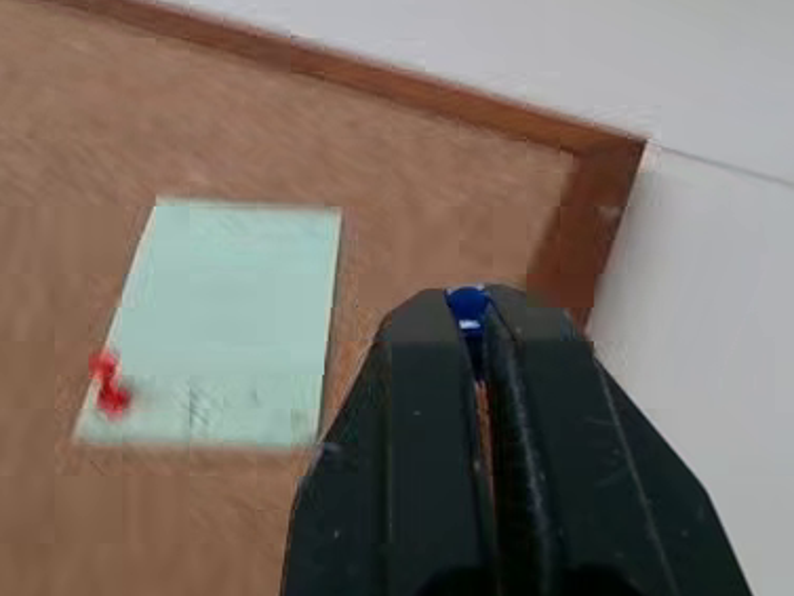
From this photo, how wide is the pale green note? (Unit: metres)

0.05 metres

